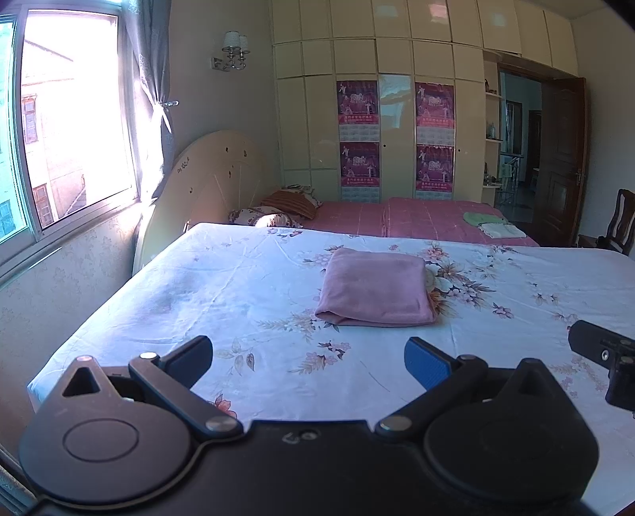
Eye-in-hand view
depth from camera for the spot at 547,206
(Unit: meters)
2.73
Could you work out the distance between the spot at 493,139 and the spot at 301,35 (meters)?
2.20
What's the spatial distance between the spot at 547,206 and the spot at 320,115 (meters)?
2.94
